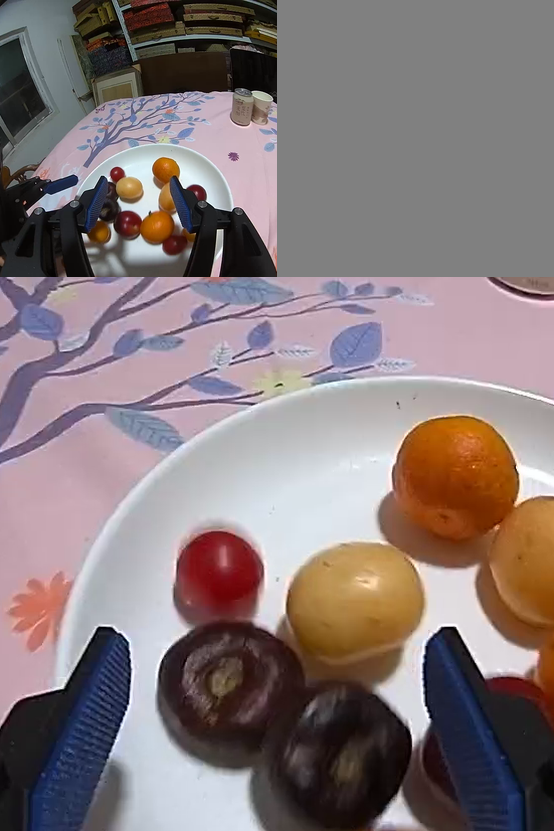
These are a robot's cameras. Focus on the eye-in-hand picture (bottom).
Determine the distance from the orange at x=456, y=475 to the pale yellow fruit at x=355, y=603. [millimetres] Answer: 61
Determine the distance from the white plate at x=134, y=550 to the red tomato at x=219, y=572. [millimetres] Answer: 30
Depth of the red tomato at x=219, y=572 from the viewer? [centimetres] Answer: 19.2
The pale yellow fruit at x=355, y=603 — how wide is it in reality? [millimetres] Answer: 42
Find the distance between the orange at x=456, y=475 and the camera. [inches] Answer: 8.1
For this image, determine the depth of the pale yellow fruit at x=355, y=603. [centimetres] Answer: 17.6
